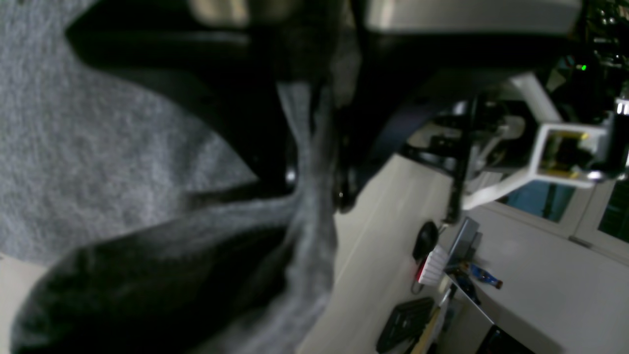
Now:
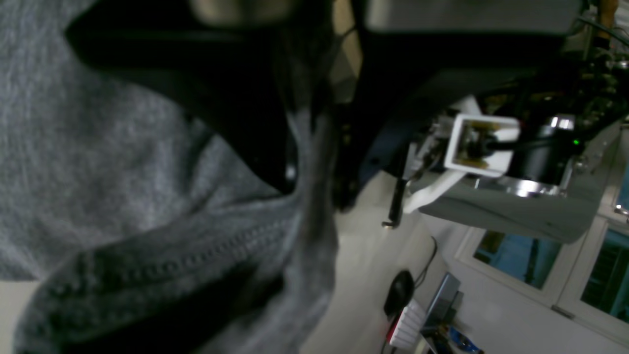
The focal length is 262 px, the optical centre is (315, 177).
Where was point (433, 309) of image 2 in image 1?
[455, 250]
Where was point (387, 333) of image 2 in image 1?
[416, 274]
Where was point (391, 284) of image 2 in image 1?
[418, 234]
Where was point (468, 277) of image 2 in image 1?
[486, 218]
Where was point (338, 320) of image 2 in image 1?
[376, 267]
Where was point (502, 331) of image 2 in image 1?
[521, 263]
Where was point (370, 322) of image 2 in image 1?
[401, 266]
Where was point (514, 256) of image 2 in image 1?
[532, 194]
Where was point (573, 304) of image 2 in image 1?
[591, 234]
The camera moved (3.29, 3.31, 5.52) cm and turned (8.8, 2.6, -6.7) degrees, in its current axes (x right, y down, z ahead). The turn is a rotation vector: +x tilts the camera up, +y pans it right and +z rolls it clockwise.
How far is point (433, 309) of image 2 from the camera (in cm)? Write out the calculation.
In image 1: (455, 250)
Lens distortion: small
Corrected for the turn = (455, 250) rotated by (-8.8, -2.6, 6.7) degrees = (436, 310)
Shift in x = 436 - 433 = 3 px, too small to triangulate
Depth ≈ 92.7 cm
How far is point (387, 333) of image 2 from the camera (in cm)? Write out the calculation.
In image 1: (416, 274)
Lens distortion: small
Corrected for the turn = (416, 274) rotated by (-8.8, -2.6, 6.7) degrees = (395, 332)
Shift in x = 395 - 387 = 8 px, too small to triangulate
Depth ≈ 64.5 cm
